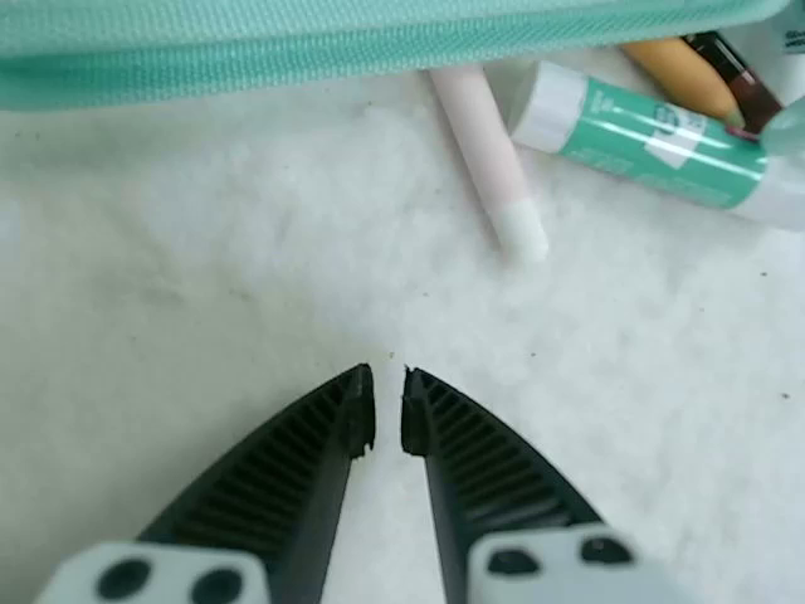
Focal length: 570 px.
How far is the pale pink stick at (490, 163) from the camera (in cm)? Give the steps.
Physical span ~ 1.4 cm
Edge pixels: (468, 172), (516, 153)
Span in the image = sqrt((516 - 468)**2 + (172 - 153)**2) = 52 px
Distance = focal length * physical span / span in the image = 570 * 1.4 / 52 = 15.3 cm
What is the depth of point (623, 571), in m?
0.074
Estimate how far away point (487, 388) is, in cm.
16.7
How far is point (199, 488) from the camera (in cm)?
9.5
